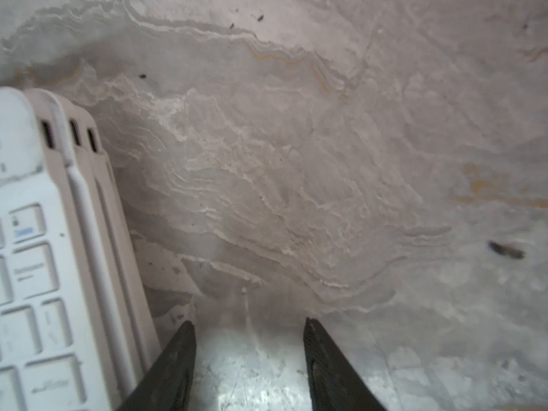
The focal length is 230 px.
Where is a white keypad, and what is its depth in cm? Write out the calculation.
Location: (31, 263)
Endpoints: (26, 249), (38, 294)
Size in pixels = √((38 - 26)² + (294 - 249)²) = 47 px
Physical size ≈ 1.5 cm
Distance = focal length × physical size / size in pixels = 230 × 1.5 / 47 = 7.3 cm
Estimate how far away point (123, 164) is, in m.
0.111
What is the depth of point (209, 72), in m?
0.105
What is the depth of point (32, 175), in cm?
8.0
